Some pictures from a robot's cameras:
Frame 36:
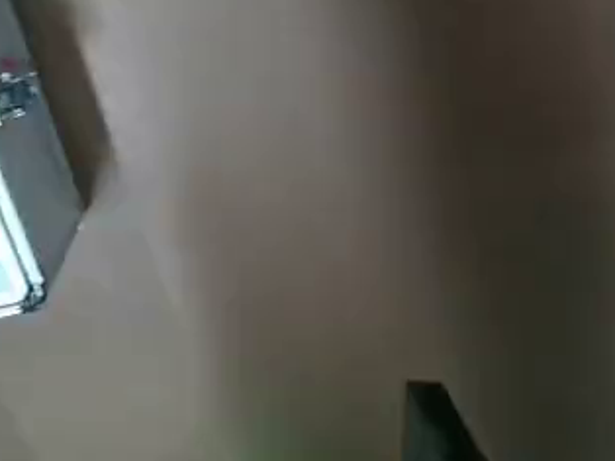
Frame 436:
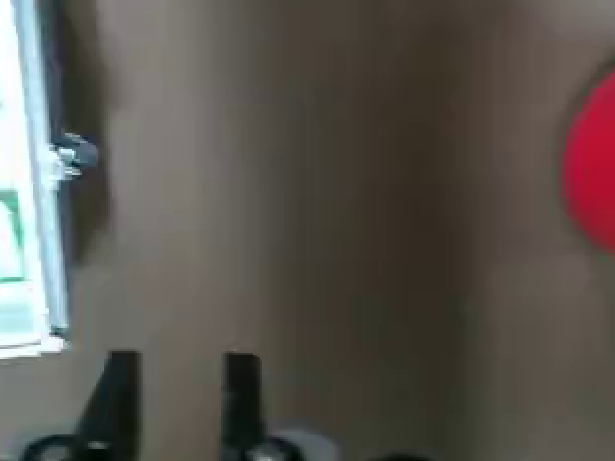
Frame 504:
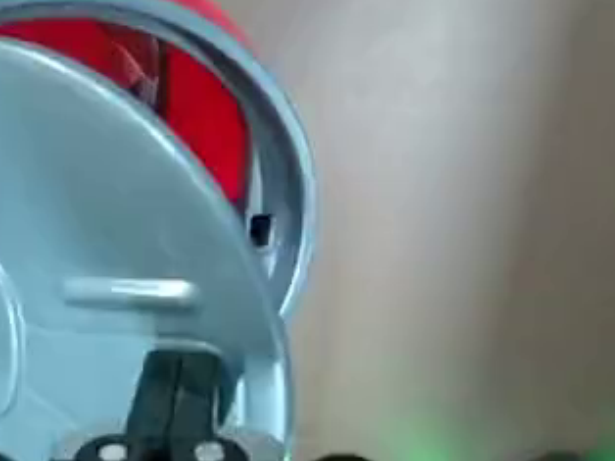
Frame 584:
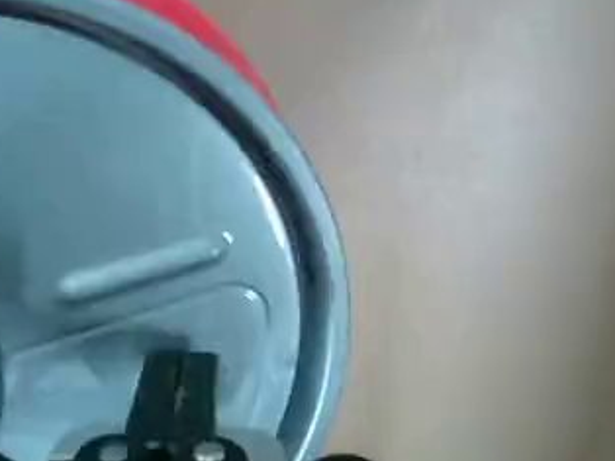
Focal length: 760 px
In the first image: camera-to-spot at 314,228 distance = 56.7 centimeters
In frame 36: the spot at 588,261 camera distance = 59.1 centimeters
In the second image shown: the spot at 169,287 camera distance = 61.8 centimeters
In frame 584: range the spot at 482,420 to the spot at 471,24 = 25.0 centimeters
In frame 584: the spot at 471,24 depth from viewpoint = 39.2 centimeters
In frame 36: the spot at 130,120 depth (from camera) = 51.9 centimeters
